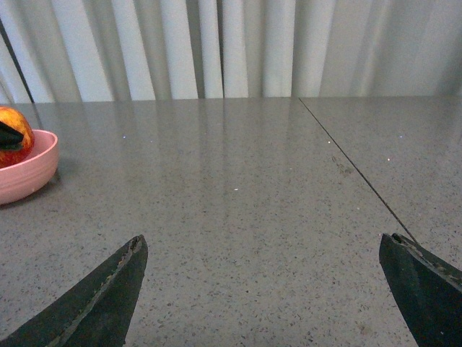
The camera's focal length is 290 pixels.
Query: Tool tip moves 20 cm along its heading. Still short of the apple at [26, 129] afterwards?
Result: Yep
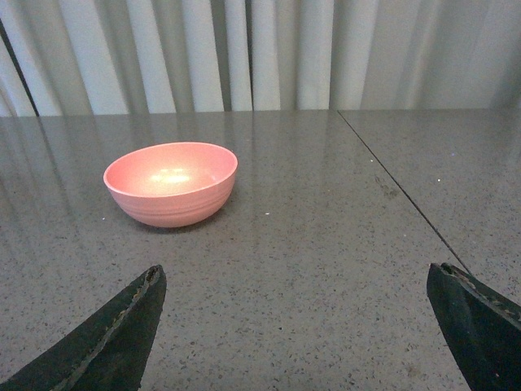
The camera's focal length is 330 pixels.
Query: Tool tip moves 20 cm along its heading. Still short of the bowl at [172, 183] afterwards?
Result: Yep
